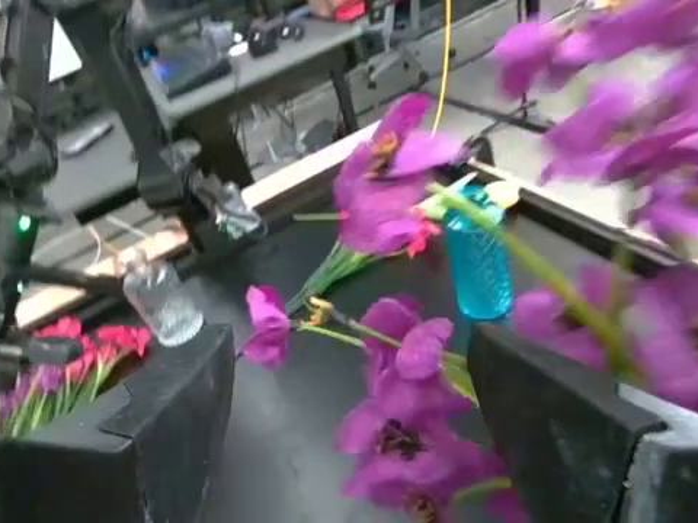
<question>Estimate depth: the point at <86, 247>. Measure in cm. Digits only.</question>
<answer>266.4</answer>
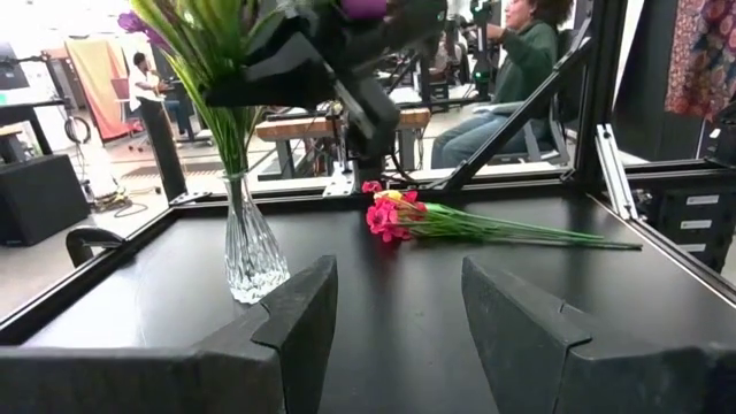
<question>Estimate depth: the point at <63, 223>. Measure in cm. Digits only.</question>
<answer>301.5</answer>
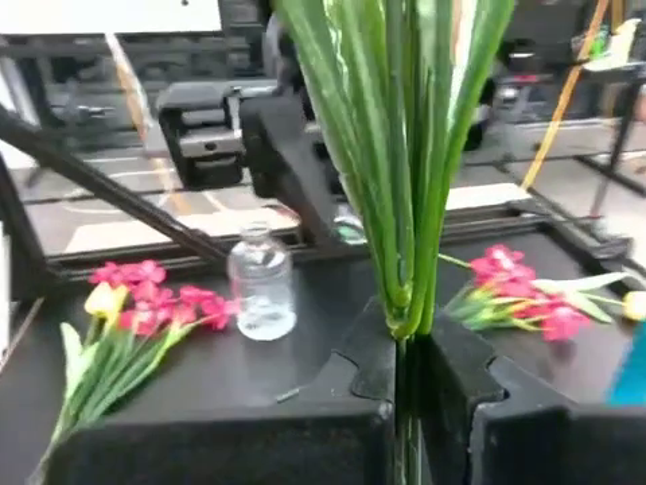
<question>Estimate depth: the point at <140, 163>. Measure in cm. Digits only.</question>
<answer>313.6</answer>
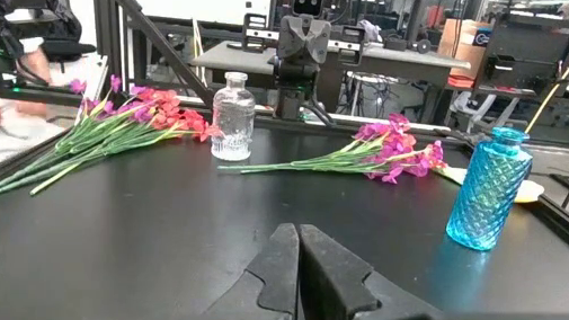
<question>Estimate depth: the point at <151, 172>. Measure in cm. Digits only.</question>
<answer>49.8</answer>
